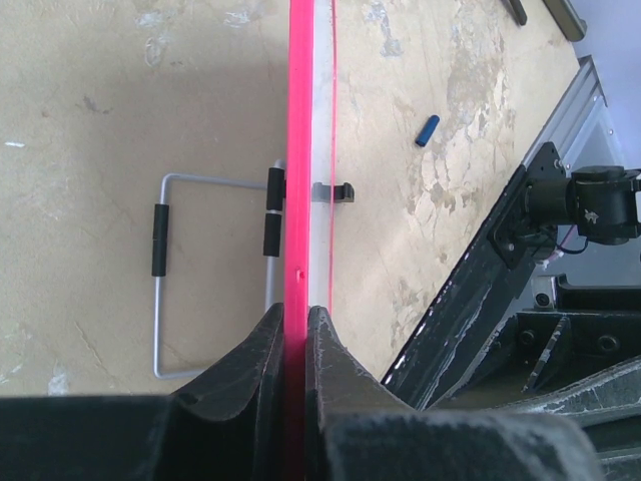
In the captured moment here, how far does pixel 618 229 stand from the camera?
469mm

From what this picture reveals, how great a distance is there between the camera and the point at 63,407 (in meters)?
0.033

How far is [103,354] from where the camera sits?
29.9cm

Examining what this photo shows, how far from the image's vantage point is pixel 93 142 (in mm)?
292

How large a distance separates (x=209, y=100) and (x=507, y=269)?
1.436 feet

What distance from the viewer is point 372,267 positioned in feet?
1.449

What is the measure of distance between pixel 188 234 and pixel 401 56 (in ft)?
0.965

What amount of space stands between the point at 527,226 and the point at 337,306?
32.5cm

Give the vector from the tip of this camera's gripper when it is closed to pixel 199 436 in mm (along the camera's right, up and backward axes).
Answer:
(-5, 6, 106)

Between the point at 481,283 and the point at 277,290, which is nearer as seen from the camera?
the point at 277,290

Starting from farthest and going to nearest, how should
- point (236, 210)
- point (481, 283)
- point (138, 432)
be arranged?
point (481, 283) → point (236, 210) → point (138, 432)

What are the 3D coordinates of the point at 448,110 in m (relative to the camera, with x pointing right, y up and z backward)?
(0.150, 0.152, -0.503)

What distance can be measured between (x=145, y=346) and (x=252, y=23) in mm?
271

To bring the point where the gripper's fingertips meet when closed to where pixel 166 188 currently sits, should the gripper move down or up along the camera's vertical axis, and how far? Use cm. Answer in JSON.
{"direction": "up", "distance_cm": 6.4}

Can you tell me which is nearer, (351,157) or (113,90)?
(113,90)

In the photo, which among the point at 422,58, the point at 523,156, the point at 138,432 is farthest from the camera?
the point at 523,156

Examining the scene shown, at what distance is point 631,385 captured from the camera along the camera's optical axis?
0.444 feet

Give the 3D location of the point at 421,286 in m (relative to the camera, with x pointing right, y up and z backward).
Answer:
(0.114, -0.052, -0.486)

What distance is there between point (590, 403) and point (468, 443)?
0.133 m

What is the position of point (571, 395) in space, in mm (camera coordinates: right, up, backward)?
(81, -50, -137)

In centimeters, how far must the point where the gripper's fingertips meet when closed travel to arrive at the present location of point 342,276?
27.3

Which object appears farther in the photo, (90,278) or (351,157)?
(351,157)

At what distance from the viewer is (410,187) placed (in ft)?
1.543

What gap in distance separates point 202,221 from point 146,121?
83mm

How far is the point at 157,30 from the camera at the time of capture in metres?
0.314

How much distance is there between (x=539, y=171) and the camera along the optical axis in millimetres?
609

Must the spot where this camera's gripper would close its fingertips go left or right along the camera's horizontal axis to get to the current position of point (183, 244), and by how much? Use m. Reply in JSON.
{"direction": "left", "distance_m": 0.097}
